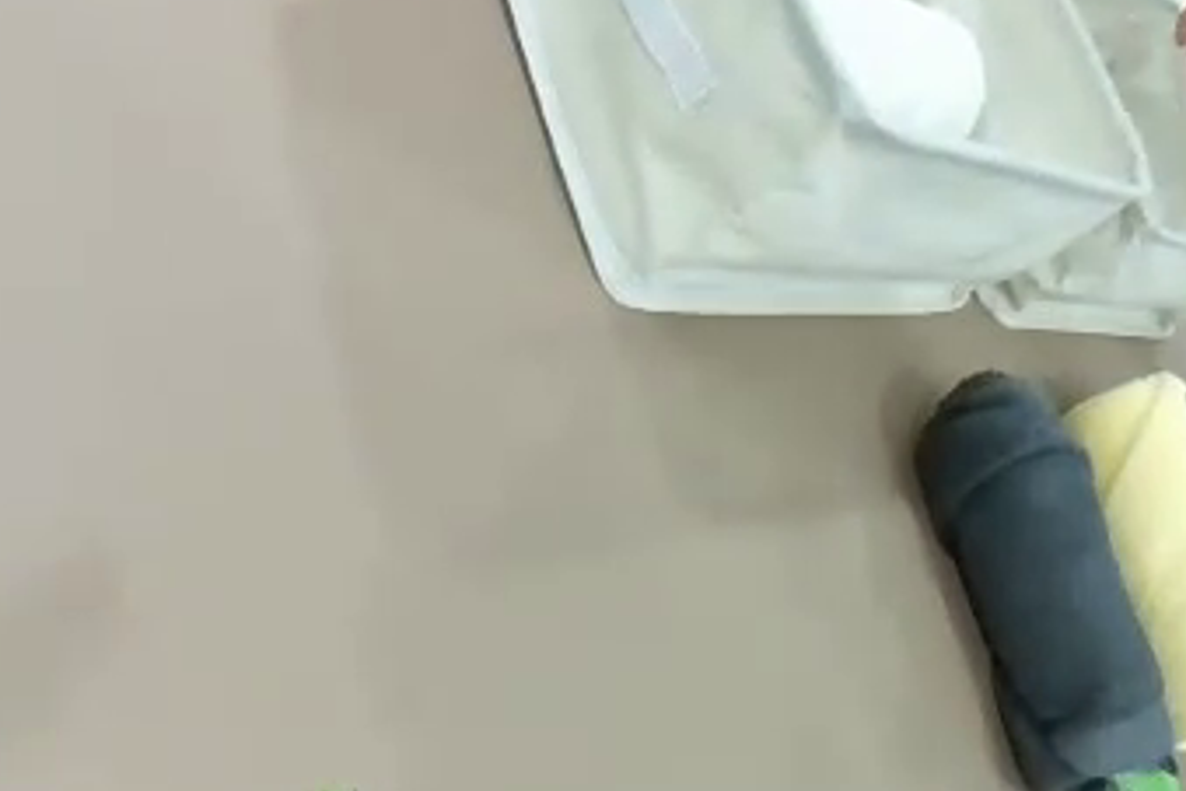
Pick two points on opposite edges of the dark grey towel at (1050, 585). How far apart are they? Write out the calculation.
Actual size ≈ 6.9 cm
Edges: (974, 612), (1113, 564)
Apparent size = √((1113 − 974)² + (612 − 564)²) = 147 px
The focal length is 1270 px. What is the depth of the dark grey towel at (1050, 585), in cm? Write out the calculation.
Depth = focal length × actual size ÷ apparent size = 1270 × 6.9 ÷ 147 = 59.6 cm
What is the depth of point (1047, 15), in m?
0.656
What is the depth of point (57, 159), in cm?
35.4
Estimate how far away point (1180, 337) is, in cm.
95.5
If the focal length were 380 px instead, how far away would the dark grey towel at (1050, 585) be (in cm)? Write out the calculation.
Depth = focal length × actual size ÷ apparent size = 380 × 6.9 ÷ 147 = 17.8 cm
